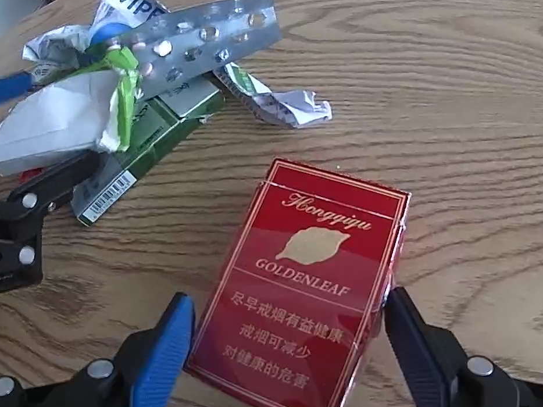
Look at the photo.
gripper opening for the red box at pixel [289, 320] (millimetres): 54
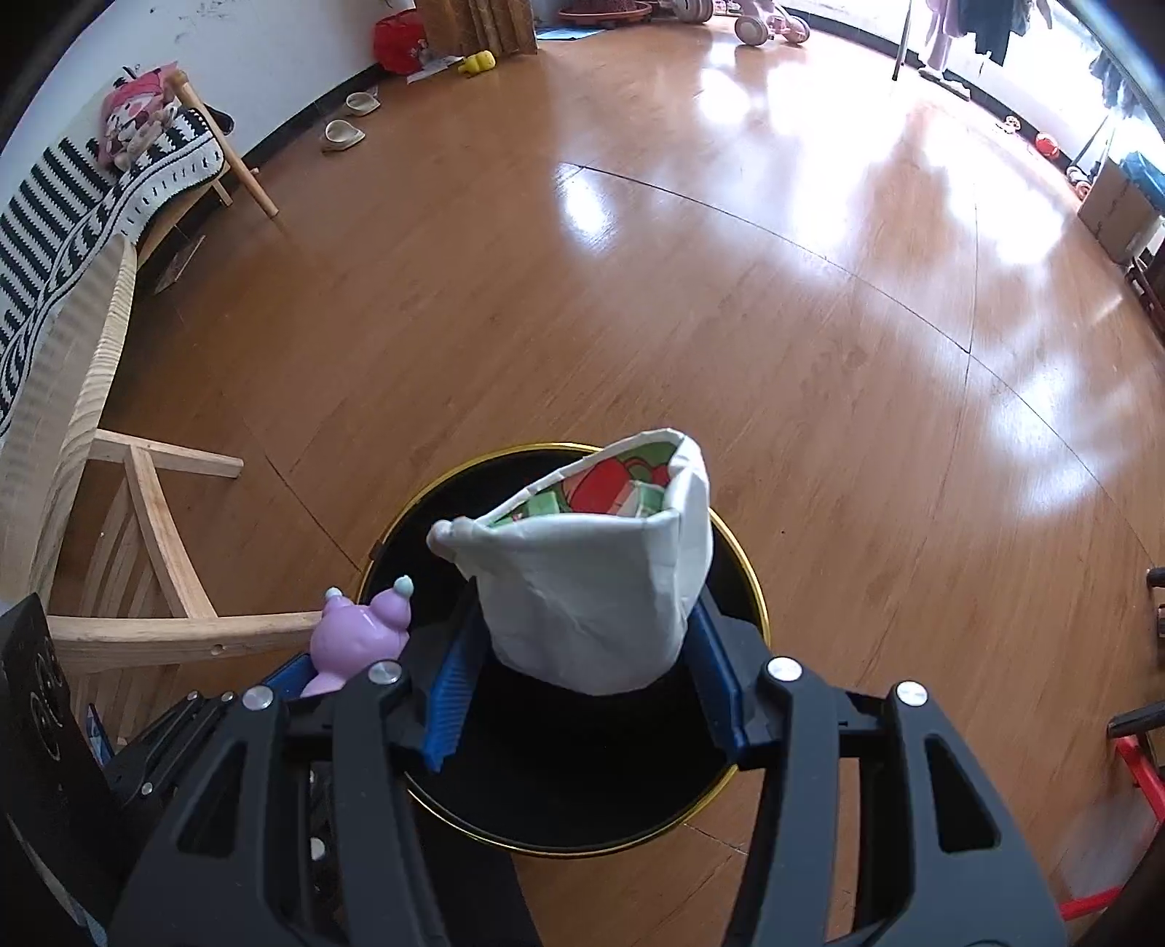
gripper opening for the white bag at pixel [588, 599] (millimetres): 56
